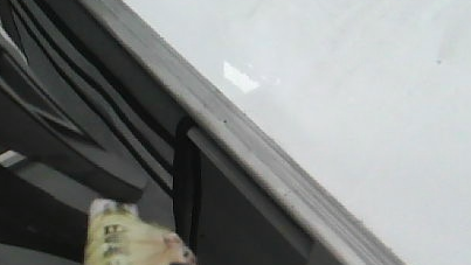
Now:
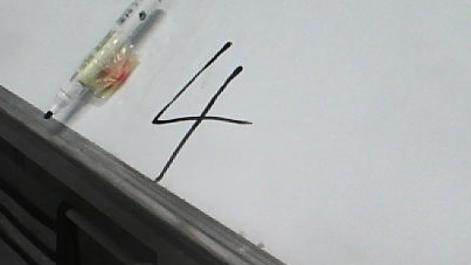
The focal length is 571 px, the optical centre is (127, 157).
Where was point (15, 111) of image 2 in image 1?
[128, 37]
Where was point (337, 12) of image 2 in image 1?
out of view
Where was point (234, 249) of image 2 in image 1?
out of view
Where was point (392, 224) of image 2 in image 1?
out of view
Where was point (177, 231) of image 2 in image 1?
out of view
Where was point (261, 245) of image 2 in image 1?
out of view
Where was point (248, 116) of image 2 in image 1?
out of view
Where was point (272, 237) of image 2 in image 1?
out of view
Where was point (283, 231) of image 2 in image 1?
out of view
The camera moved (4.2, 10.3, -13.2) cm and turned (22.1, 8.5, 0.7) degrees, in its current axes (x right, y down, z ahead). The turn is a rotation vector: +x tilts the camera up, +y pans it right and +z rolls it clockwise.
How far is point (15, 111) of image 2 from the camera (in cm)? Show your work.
In image 1: (128, 37)
Lens distortion: small
Without the rotation = (128, 37) rotated by (-22.1, -8.5, -0.7) degrees = (42, 261)
Disparity in y = 261 - 111 = 150 px
Pixels from centre = 261 - 157 = 104 px
Depth = (focal length · move down - pixels from centre · move ahead) / disparity = (571 · 10.3 - 104 · (-13.2)) / 150 = (5881.3 - (-1372.8)) / 150 = 7254.1 / 150 = 48.4 cm
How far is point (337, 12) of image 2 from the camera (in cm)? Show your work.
In image 1: out of view, so can't triangulate
Estimated depth ≈ 35.4 cm
